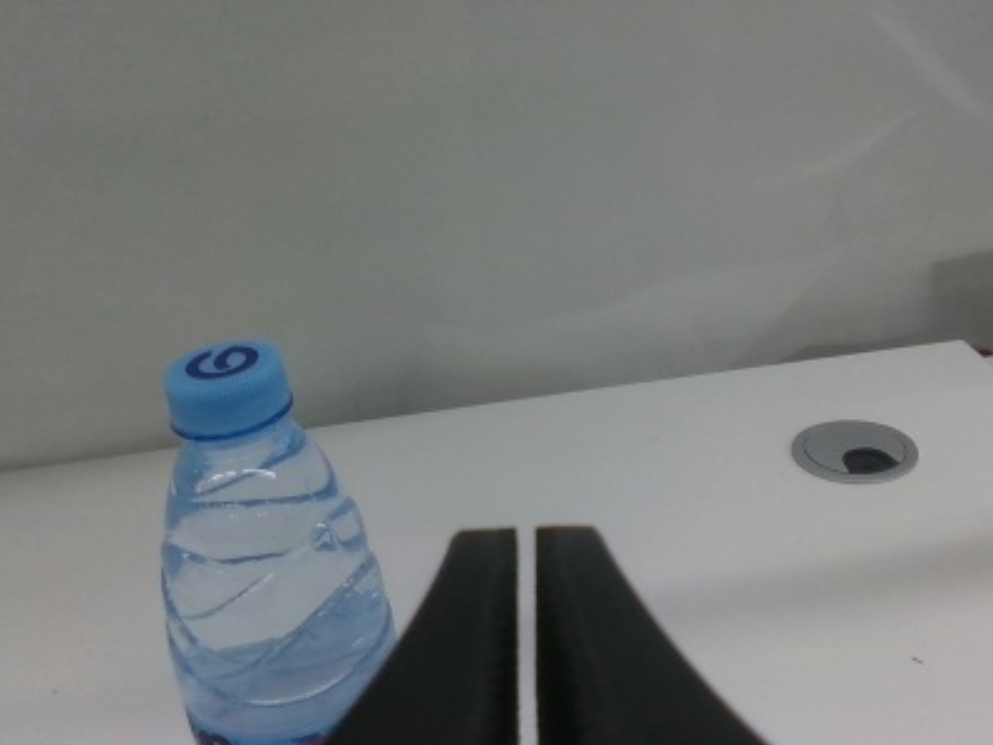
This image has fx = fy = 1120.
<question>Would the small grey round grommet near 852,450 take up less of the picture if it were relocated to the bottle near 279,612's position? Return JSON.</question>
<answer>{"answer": "no"}</answer>
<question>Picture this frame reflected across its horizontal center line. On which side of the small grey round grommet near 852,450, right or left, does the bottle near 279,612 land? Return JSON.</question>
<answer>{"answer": "left"}</answer>
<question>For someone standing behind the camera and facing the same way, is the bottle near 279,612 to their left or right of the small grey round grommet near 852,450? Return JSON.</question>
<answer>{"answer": "left"}</answer>
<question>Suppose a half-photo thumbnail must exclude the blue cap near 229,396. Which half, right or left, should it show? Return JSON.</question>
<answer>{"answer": "right"}</answer>
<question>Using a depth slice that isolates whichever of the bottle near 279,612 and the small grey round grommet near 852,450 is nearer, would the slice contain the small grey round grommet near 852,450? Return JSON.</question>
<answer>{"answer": "no"}</answer>
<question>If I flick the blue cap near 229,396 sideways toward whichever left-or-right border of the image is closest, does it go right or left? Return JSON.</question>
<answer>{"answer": "left"}</answer>
